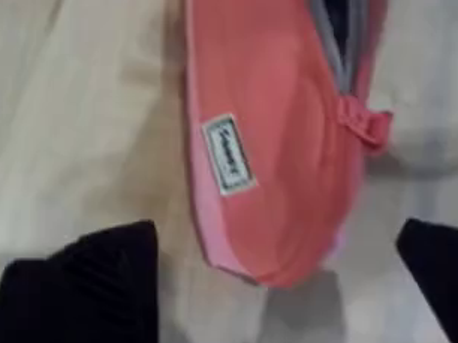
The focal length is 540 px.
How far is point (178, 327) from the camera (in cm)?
28.1
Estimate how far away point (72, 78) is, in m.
0.30
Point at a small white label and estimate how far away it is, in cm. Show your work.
Pixel: (228, 159)
Endpoints: (215, 119), (239, 190)
Size in pixels = sqrt((239 - 215)^2 + (190 - 119)^2) = 75 px
Actual size: about 3.6 cm
Depth = focal length * actual size / size in pixels = 540 * 3.6 / 75 = 25.9 cm
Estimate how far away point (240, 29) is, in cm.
24.7
